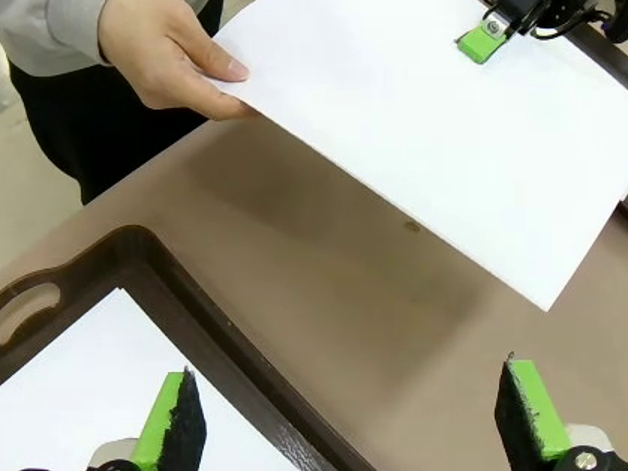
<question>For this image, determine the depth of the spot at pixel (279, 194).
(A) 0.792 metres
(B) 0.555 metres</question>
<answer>(B) 0.555 metres</answer>
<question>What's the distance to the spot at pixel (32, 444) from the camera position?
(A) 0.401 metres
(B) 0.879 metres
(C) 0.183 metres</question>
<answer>(A) 0.401 metres</answer>
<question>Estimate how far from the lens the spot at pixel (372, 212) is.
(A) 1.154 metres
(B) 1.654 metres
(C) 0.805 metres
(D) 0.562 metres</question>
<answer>(D) 0.562 metres</answer>
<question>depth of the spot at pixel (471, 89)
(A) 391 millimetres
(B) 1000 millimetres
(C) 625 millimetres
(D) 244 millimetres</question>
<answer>(A) 391 millimetres</answer>
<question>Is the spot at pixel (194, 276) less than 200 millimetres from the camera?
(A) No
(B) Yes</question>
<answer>(A) No</answer>
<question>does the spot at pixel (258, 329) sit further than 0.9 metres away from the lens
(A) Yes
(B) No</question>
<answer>(B) No</answer>
